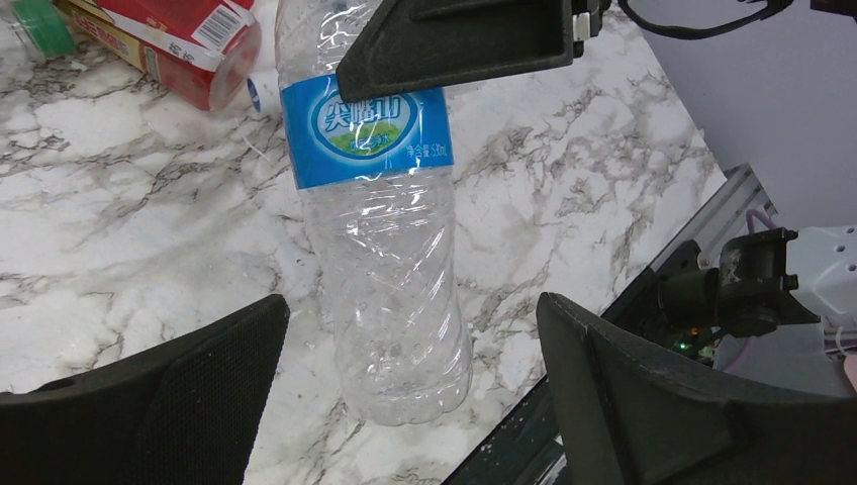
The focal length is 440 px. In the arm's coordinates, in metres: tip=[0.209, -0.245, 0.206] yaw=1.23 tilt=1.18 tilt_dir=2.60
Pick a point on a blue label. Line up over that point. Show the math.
Blue label: at (364, 138)
Where the gripper would land: (377, 313)
Error right in the image ≈ -0.017 m
Error up in the image ≈ 0.060 m
Image right, in the arm's axes = (cos(yaw), sin(yaw)) = (cos(1.23), sin(1.23)) = (0.334, 0.942)
Image up, in the arm's axes = (-sin(yaw), cos(yaw)) = (-0.942, 0.334)
Move = error right × image right + error up × image up = -0.017 × (0.334, 0.942) + 0.060 × (-0.942, 0.334) = (-0.062, 0.004) m
Target = tip + move = (0.209, -0.245) + (-0.062, 0.004) = (0.147, -0.241) m
Distance to move = √((-0.062)² + 0.004²) = 0.062 m
Lined up already (within 0.02 m)? 0.062 ≥ 0.02, so no
